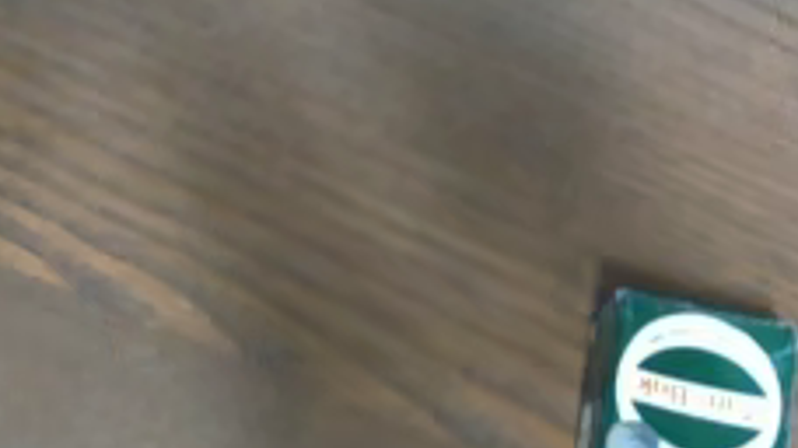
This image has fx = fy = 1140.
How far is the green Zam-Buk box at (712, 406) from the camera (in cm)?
36.4
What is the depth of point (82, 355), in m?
0.373
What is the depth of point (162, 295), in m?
0.381
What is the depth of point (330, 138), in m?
0.405
